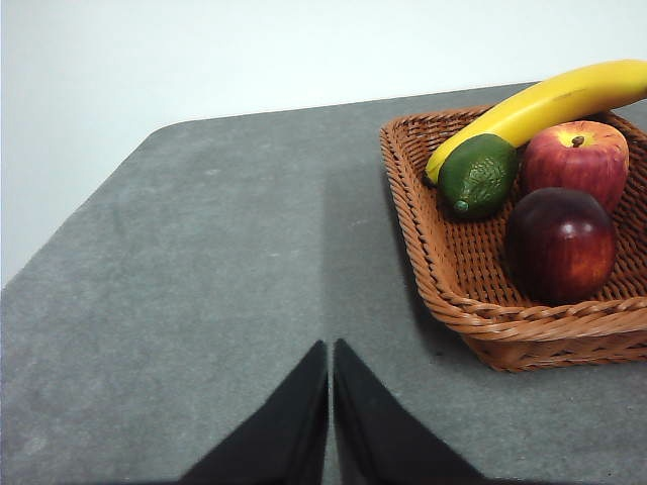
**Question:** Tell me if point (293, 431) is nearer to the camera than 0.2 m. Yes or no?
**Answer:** Yes

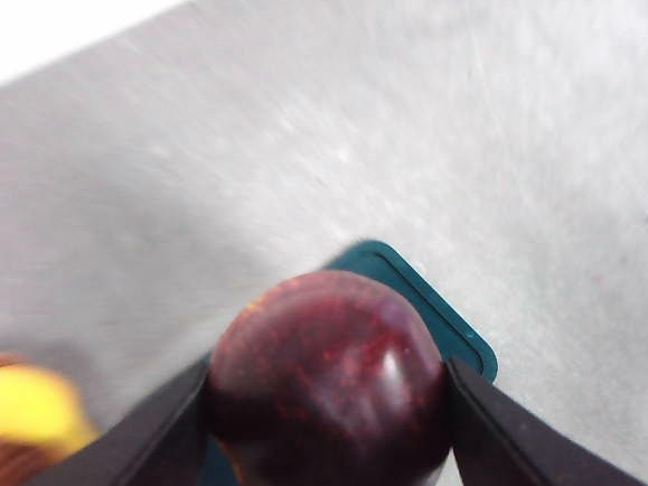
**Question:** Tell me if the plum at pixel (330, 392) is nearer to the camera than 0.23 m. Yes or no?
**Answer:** Yes

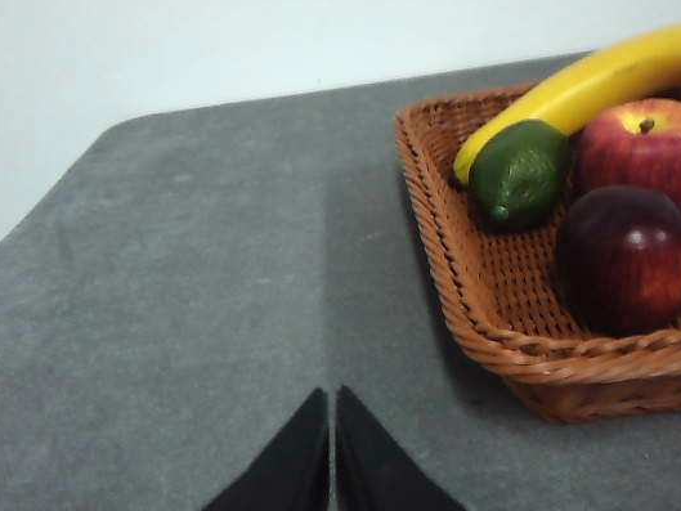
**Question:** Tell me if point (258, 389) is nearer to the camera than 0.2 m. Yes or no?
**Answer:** No

